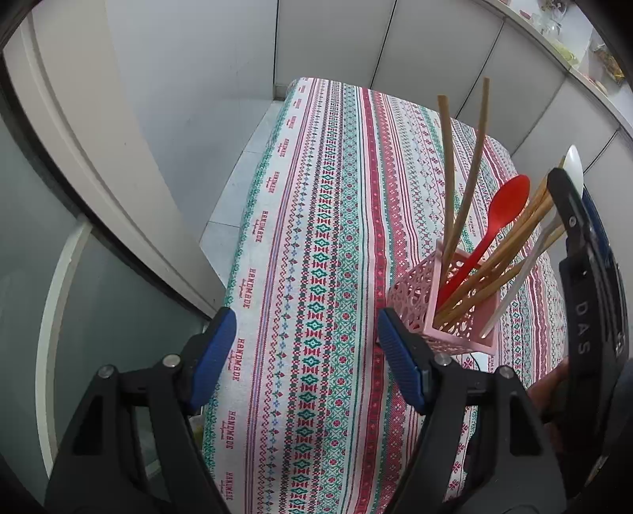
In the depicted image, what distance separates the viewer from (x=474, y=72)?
57.9cm

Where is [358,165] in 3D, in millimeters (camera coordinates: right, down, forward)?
(78, -124, 341)

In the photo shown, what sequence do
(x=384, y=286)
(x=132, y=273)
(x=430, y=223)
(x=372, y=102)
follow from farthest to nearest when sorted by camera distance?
(x=372, y=102), (x=430, y=223), (x=384, y=286), (x=132, y=273)

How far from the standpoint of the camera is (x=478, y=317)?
0.543 feet

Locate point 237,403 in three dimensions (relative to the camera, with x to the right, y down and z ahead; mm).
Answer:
(-61, 140, 186)

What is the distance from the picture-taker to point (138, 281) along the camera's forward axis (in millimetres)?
213

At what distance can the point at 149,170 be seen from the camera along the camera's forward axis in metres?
0.176

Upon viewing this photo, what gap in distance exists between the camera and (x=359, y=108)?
1.365ft

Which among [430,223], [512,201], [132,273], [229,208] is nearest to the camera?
[512,201]

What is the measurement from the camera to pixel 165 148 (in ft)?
1.137

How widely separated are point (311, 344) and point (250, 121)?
0.748 meters

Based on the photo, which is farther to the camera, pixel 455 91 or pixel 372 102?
pixel 455 91

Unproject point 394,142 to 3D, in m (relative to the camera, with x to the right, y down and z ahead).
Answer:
(0.156, -0.187, 0.382)

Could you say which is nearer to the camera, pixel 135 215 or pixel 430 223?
pixel 135 215

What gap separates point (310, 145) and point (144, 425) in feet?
1.518

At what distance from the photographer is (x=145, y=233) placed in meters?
0.191

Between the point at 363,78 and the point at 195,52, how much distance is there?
0.686 metres

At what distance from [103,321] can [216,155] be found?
0.507 meters

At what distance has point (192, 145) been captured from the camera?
1.411ft

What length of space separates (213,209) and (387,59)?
800 mm

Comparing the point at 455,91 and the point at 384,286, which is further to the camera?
the point at 455,91

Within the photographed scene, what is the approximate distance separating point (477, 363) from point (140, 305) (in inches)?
15.88

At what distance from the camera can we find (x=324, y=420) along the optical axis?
0.189 m
